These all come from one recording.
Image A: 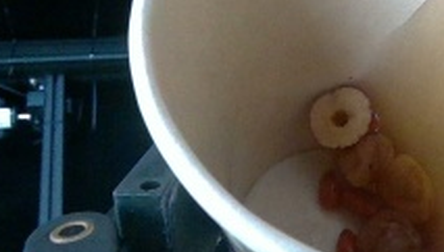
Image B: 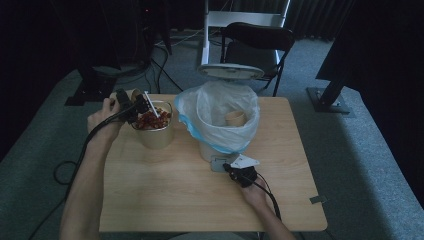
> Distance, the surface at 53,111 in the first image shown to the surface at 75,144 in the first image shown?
Approx. 76 millimeters.
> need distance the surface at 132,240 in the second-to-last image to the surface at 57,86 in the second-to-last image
Approx. 926 millimeters.
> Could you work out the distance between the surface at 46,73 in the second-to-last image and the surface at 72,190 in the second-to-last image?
Approx. 235 millimeters.
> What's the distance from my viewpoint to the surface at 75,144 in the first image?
Approx. 949 millimeters.
